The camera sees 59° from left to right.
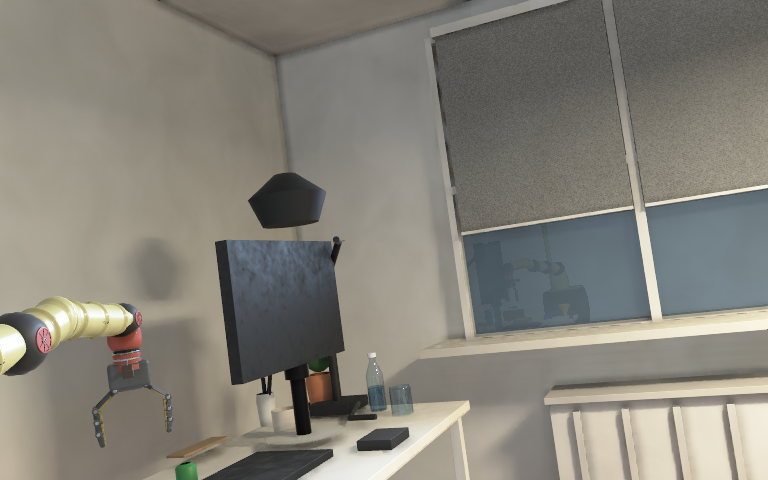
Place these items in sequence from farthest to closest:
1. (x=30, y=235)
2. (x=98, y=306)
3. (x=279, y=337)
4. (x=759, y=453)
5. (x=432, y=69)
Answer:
(x=432, y=69) → (x=759, y=453) → (x=30, y=235) → (x=279, y=337) → (x=98, y=306)

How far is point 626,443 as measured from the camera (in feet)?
9.669

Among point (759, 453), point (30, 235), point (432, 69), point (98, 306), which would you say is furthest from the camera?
point (432, 69)

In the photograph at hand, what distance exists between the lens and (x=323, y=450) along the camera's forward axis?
1971 millimetres

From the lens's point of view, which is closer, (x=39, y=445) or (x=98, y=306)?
(x=98, y=306)

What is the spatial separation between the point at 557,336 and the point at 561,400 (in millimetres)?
285

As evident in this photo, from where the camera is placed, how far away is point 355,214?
12.449 feet

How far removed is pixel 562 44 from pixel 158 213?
79.41 inches

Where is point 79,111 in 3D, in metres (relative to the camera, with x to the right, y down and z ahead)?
(-1.144, -0.483, 2.556)

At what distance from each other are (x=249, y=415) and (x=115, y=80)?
163.2 centimetres

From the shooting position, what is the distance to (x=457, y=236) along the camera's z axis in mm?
3466

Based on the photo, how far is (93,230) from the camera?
2534 millimetres

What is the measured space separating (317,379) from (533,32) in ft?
6.373

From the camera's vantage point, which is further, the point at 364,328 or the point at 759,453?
the point at 364,328

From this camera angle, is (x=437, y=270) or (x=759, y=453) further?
(x=437, y=270)

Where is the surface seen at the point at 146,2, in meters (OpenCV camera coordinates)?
(-1.050, -1.050, 3.007)

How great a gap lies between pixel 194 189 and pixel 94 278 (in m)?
0.751

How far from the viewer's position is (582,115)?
3.207 metres

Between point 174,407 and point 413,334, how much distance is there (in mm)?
1348

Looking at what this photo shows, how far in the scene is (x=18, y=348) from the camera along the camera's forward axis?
1.117 m

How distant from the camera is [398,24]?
370.6 centimetres

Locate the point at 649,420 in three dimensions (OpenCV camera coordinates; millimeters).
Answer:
(1150, 781, 2945)

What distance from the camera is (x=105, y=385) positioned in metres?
2.479
